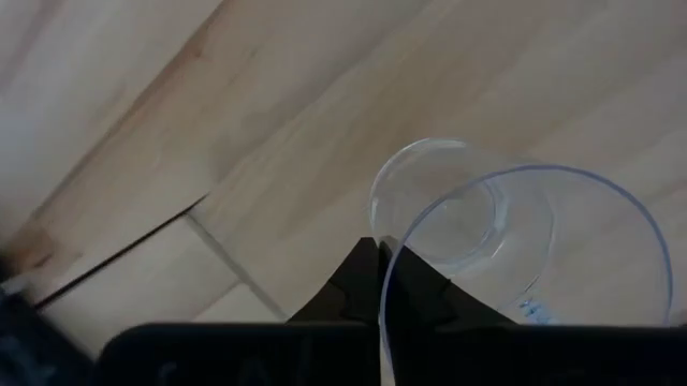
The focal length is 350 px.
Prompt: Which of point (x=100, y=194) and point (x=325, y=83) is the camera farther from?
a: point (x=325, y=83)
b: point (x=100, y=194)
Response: b

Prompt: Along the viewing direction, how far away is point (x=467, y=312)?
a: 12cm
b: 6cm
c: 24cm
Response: b

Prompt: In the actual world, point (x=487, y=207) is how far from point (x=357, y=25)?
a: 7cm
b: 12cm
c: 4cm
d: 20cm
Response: b

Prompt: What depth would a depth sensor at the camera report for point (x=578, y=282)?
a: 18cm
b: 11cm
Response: a

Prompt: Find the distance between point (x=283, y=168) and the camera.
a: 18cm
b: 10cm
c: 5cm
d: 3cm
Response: a

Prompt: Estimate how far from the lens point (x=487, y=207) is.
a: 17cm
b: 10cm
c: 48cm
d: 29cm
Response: a

